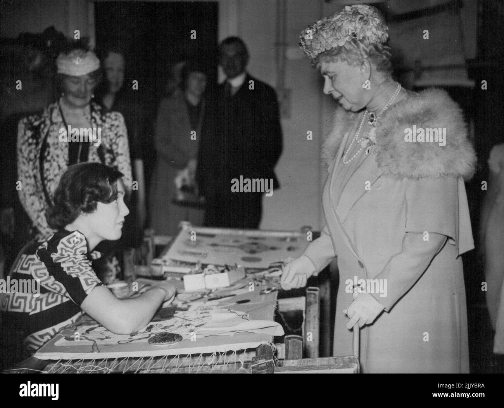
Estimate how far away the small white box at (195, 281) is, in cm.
210.2
